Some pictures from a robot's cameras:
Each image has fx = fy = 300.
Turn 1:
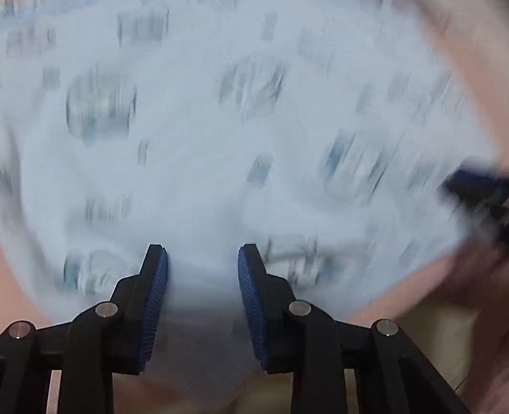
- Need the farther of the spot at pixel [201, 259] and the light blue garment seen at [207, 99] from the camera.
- the light blue garment seen at [207, 99]
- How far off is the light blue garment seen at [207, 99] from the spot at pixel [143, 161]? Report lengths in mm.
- roughly 49 mm
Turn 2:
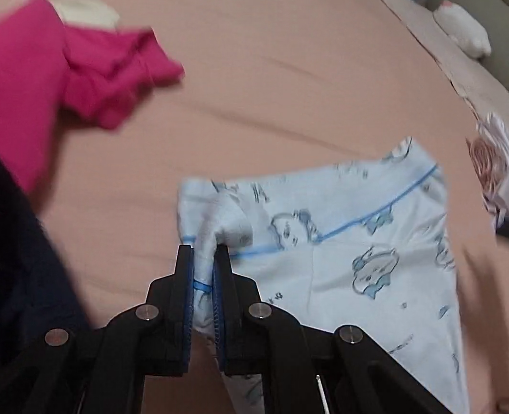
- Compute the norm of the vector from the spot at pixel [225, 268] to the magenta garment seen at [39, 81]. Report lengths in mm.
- roughly 135 mm
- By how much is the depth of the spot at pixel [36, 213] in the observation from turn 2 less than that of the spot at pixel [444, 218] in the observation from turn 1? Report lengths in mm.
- 43 mm
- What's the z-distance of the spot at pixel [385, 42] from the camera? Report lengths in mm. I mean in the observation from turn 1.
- roughly 231 mm
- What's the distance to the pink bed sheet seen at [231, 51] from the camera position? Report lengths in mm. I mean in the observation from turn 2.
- roughly 261 mm
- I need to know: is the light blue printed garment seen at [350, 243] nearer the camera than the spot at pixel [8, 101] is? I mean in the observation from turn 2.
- no
